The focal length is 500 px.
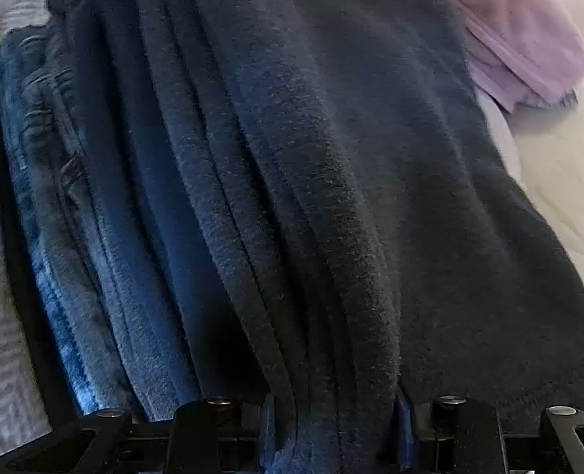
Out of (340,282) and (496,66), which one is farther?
(496,66)

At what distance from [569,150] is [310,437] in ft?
1.629

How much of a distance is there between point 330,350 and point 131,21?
0.382 ft

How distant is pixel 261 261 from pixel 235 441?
42 mm

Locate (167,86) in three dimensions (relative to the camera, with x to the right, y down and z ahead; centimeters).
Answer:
(-3.3, -3.9, 12.4)

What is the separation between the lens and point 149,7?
0.131 m

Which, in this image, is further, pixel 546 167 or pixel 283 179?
pixel 546 167

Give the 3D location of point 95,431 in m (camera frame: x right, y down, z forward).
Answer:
(-0.036, 0.034, 0.080)

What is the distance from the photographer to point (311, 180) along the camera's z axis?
0.369 feet

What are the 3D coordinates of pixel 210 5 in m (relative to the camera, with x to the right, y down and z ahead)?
(-0.022, -0.061, 0.119)

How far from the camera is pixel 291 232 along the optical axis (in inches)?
4.48

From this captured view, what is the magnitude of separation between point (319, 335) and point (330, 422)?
0.79 inches

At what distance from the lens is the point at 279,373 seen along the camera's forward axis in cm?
11.0

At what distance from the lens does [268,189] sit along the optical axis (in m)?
0.115

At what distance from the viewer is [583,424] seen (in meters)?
0.073

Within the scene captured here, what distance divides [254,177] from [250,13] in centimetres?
4.2

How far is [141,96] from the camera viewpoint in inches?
5.41

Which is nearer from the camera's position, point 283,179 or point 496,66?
point 283,179

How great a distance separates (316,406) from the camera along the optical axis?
107 millimetres

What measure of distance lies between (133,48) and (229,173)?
60 millimetres

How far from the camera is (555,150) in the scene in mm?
481
